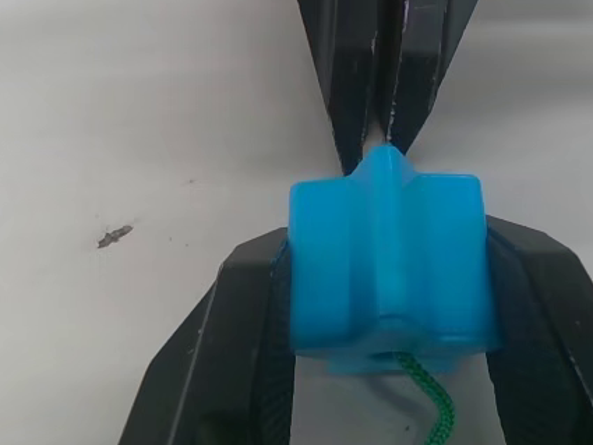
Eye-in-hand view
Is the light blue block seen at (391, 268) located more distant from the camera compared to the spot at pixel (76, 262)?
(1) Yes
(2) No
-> 2
